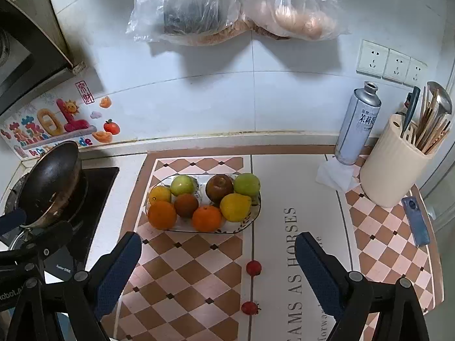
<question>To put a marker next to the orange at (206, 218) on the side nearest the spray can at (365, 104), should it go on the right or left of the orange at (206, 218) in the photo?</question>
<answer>right</answer>
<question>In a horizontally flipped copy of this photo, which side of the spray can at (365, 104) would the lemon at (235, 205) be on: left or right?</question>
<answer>right</answer>
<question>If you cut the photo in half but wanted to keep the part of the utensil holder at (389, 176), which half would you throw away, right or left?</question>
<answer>left</answer>
